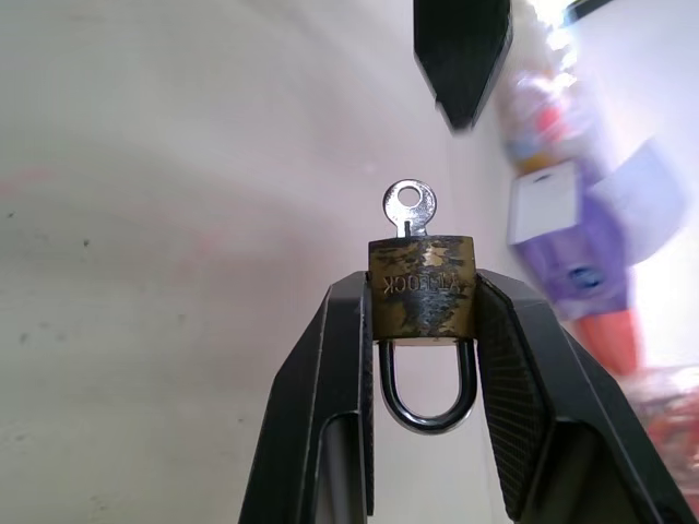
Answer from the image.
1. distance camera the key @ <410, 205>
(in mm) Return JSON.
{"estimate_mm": 99}
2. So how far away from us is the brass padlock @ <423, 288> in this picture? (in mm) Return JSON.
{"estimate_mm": 89}
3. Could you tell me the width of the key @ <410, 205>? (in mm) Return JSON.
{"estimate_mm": 12}
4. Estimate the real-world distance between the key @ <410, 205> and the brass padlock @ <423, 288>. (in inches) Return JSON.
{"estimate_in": 0.8}
